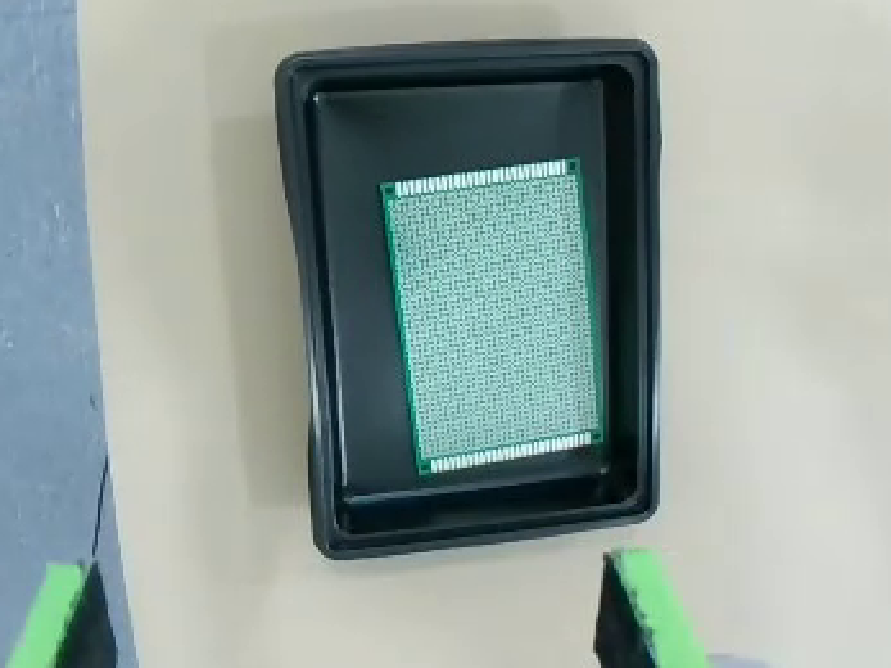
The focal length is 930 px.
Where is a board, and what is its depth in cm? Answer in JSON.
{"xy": [491, 317], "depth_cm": 36.1}
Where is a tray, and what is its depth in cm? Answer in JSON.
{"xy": [350, 317], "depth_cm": 35.5}
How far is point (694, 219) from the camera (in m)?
0.367
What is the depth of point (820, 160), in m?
0.369
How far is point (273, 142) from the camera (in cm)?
34.4
